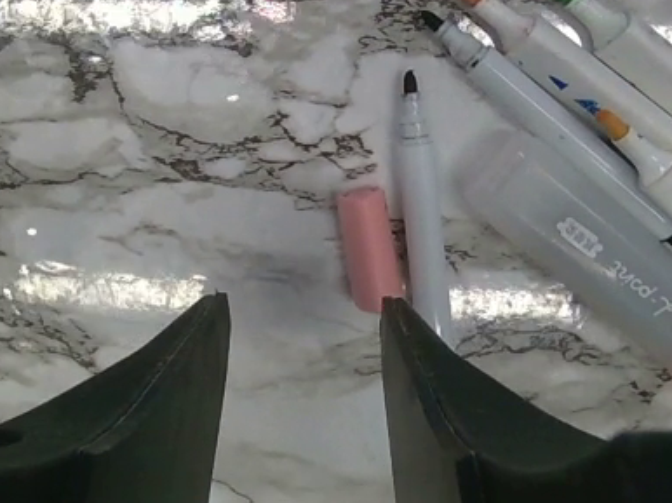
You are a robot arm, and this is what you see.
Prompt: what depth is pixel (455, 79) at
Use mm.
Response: 167

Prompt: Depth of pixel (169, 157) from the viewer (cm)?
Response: 17.1

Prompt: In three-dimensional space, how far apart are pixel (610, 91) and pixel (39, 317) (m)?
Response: 0.155

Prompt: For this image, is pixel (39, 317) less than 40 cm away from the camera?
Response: Yes

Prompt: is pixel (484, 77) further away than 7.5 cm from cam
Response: Yes

